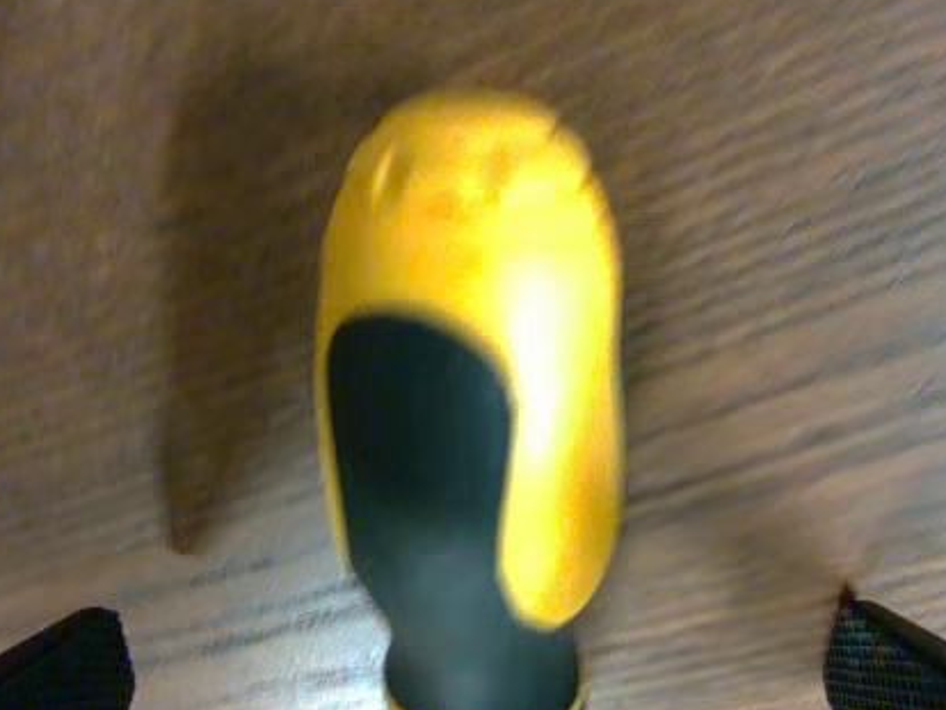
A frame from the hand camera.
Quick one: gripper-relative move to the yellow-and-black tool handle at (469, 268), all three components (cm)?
0.0 cm to the left / 5.5 cm up / 1.5 cm back
